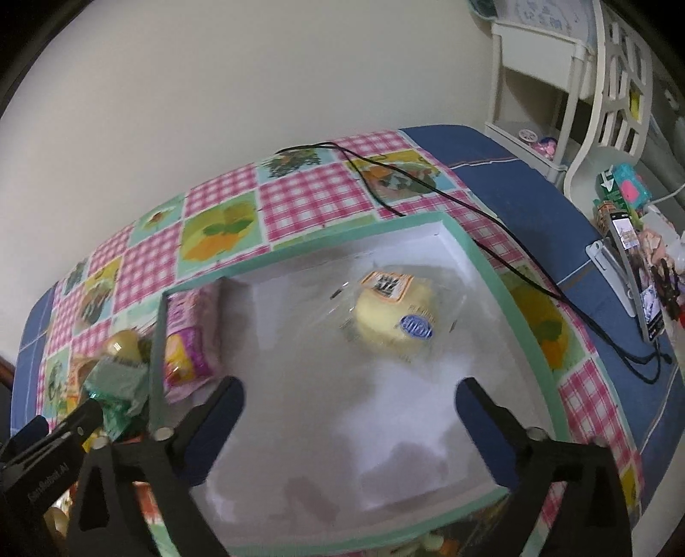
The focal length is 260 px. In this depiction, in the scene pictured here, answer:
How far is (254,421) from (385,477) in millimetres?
101

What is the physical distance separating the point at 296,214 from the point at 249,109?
0.728 ft

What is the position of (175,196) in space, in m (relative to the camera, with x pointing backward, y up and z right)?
(-0.353, 0.179, -0.292)

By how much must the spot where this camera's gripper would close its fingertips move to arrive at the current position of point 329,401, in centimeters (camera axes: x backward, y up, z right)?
(-4.6, -3.3, -1.4)

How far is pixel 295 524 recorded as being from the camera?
0.421 feet

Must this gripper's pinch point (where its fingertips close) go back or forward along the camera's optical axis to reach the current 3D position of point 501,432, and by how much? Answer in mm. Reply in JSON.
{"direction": "back", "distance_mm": 63}

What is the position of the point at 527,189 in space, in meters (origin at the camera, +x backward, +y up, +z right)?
(-0.290, 0.162, 0.259)

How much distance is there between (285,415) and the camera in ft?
0.565

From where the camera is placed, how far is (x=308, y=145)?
36.6 cm

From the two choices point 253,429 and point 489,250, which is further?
point 489,250

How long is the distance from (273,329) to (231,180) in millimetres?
273

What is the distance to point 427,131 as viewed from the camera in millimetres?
390

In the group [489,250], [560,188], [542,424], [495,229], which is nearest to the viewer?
[542,424]

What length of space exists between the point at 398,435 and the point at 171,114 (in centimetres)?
49.7

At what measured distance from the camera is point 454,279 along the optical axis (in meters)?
0.217

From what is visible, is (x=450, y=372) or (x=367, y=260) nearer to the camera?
(x=450, y=372)

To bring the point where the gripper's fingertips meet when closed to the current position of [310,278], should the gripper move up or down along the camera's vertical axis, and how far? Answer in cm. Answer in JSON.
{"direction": "up", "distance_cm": 5.7}

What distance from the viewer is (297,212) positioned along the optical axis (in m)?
0.284

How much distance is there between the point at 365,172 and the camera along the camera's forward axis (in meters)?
0.314

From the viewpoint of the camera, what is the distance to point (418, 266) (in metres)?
0.228

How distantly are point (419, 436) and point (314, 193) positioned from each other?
10.96 inches

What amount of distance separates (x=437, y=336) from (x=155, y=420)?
0.232 m

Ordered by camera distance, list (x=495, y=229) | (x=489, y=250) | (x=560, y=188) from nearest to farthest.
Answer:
(x=489, y=250) → (x=495, y=229) → (x=560, y=188)

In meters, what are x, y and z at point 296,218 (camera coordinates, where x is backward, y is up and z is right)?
(-0.279, 0.093, -0.056)

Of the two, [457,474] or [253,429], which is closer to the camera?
[457,474]

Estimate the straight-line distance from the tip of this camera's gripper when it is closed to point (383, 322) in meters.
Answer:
0.047

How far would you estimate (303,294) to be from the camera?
0.740ft
